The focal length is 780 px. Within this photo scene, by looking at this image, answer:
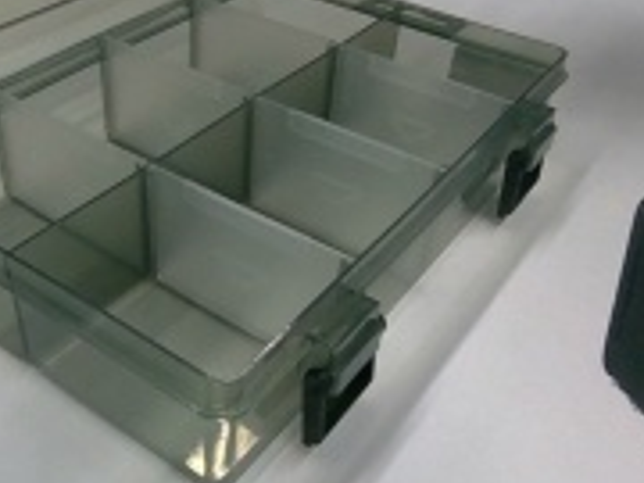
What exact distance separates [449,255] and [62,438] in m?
0.133

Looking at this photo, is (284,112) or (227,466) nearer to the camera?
(227,466)

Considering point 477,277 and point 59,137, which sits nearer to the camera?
point 59,137

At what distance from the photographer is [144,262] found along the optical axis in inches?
8.63

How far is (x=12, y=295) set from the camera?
0.582 ft

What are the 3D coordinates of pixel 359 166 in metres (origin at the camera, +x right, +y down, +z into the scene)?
(0.010, -0.022, 0.229)

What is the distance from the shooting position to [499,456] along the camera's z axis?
7.68 inches

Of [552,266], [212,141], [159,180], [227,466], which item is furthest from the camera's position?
[552,266]

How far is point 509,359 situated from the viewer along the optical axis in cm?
22.1

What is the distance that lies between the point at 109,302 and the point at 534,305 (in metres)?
0.126

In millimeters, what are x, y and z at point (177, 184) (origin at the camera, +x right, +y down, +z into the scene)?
(-38, -15, 197)

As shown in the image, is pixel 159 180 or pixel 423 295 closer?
pixel 159 180

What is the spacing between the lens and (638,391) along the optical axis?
0.096 metres

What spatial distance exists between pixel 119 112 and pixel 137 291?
0.253 feet

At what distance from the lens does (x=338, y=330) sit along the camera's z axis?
0.561 ft

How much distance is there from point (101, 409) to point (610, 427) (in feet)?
0.422

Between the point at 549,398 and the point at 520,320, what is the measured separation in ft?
0.097

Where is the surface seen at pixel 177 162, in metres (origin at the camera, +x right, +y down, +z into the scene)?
(-0.041, -0.022, 0.217)

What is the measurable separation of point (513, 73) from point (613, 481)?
0.153 m

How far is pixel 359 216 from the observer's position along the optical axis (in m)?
0.234

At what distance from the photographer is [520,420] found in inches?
8.07

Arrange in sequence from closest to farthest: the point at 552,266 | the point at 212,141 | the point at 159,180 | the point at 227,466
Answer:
1. the point at 227,466
2. the point at 159,180
3. the point at 212,141
4. the point at 552,266

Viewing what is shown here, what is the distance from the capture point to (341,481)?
0.183 m
